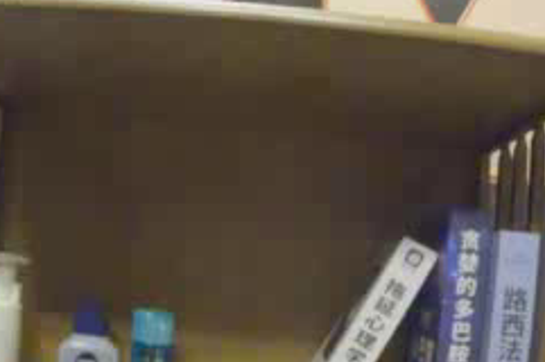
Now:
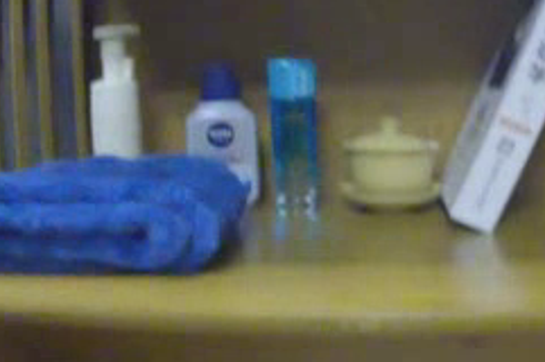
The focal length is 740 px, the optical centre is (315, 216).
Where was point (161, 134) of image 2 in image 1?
[37, 353]
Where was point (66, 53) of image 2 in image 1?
out of view
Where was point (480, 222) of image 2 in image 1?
out of view
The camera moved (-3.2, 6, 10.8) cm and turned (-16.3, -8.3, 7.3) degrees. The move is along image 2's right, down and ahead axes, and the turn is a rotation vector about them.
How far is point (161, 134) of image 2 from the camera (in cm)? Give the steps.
In image 1: (37, 353)
Lens distortion: too large to triangulate
Estimated depth ~ 71.6 cm
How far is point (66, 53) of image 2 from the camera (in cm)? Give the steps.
In image 1: out of view, so can't triangulate
Estimated depth ~ 65.7 cm
